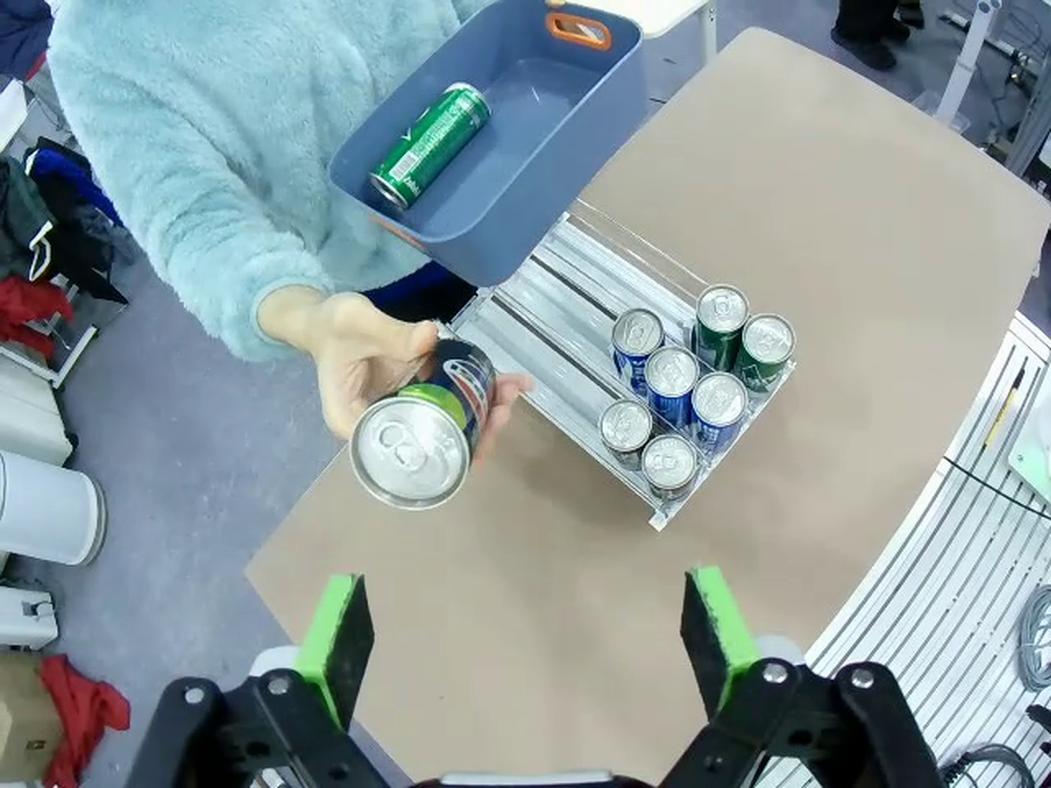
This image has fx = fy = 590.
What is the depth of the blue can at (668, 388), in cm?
55.1
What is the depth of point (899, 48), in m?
1.75
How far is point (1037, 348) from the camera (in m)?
0.69
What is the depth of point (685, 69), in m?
1.94
